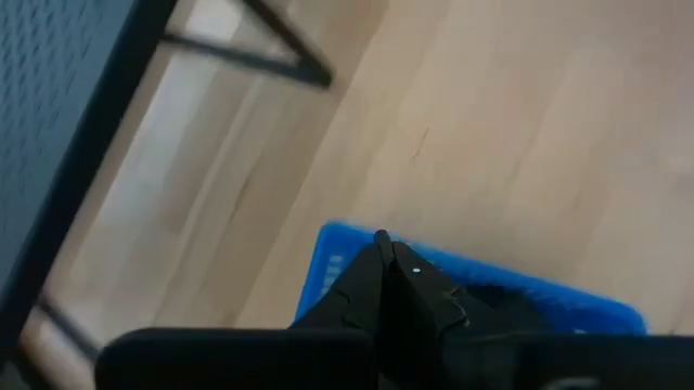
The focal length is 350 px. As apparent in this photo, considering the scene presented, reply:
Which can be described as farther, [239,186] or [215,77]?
[215,77]

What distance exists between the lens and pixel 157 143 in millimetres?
345

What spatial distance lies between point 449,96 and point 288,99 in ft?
0.433

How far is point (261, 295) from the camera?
0.272 metres

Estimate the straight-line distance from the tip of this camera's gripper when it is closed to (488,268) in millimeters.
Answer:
79

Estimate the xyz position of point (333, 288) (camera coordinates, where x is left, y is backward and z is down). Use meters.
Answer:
(0.004, -0.074, 0.019)

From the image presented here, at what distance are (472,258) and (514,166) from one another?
0.211 feet

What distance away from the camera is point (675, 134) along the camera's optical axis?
194mm

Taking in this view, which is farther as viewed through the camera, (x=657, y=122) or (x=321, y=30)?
(x=321, y=30)

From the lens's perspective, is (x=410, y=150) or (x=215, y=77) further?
(x=215, y=77)

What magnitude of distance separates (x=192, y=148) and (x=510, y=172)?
0.890 feet

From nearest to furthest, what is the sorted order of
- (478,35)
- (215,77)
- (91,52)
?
(91,52)
(478,35)
(215,77)

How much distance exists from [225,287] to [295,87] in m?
0.176

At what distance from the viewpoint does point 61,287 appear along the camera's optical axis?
0.358 m

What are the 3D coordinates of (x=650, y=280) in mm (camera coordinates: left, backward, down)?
(-161, -187, 44)

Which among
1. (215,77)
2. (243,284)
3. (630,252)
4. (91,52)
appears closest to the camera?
(91,52)

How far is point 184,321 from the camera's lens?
294mm

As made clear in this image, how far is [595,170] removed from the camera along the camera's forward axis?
205mm

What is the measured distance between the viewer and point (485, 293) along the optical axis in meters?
0.179

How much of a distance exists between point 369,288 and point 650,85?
0.757 feet

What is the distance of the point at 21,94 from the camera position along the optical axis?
160 millimetres

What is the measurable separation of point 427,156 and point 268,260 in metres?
0.145

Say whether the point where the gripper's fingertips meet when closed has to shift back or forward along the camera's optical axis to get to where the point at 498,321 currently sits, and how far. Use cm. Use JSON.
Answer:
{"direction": "back", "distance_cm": 4.9}

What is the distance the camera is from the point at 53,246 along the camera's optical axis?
0.146m

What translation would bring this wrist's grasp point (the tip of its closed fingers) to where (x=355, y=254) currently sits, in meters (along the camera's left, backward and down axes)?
(0.007, -0.101, 0.014)

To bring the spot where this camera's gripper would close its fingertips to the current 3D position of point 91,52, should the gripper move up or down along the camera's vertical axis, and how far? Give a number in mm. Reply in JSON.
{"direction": "up", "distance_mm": 80}

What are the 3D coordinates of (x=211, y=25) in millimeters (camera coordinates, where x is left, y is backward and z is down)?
(138, -347, -173)
